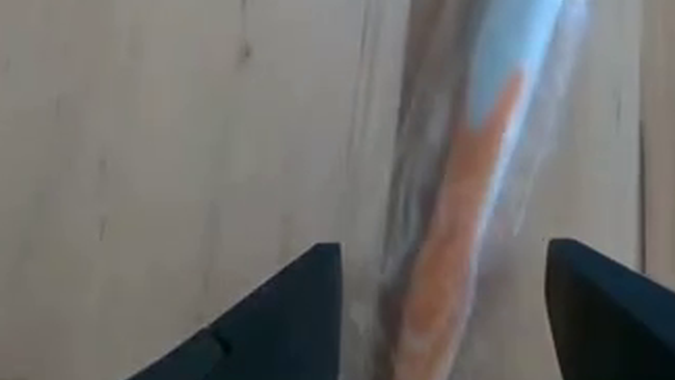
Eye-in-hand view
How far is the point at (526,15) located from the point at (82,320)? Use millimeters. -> 97 millimeters
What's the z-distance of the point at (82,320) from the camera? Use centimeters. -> 12.3 centimeters
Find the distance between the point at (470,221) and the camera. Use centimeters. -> 11.7 centimeters
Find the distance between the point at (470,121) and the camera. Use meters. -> 0.121 meters
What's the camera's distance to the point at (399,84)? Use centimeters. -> 12.4 centimeters
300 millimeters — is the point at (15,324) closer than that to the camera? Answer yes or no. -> Yes
